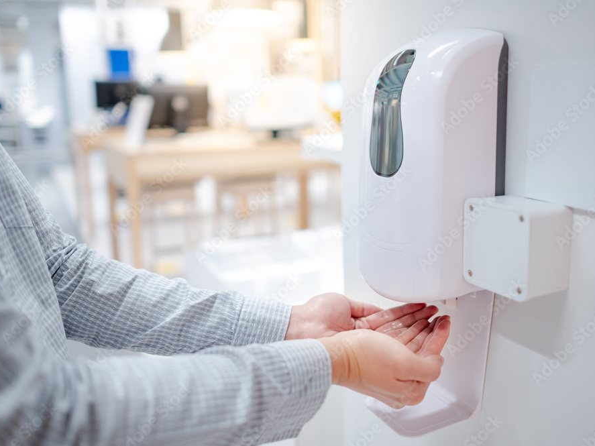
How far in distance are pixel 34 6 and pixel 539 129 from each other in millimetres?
8991

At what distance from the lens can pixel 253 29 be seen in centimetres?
503

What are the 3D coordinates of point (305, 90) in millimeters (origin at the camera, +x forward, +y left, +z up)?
(3197, -50, 828)

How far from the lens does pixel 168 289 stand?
738 millimetres

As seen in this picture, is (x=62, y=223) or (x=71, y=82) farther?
(x=71, y=82)

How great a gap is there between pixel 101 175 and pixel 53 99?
2.71 meters

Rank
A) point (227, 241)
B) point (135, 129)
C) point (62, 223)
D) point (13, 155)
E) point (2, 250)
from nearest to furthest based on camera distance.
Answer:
point (2, 250), point (227, 241), point (135, 129), point (62, 223), point (13, 155)

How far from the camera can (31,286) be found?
0.58 metres

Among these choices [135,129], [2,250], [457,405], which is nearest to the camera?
[2,250]

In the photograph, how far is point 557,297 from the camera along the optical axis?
0.54 metres

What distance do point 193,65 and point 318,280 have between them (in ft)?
17.2

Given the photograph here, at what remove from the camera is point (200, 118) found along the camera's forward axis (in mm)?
4056

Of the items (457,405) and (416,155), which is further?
(457,405)

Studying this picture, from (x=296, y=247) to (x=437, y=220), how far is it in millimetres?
940

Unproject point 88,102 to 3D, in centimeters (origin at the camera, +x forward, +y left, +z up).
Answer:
(856, 350, 203)

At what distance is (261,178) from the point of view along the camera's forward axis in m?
3.57

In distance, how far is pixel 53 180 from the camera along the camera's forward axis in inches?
261

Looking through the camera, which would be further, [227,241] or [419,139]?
[227,241]

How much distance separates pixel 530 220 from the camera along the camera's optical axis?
1.61ft

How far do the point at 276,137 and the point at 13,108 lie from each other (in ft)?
23.9

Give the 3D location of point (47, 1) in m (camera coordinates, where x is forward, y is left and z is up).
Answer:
(7.49, 3.68, 3.26)

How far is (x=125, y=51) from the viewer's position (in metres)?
7.86

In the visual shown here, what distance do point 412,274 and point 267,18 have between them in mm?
3154
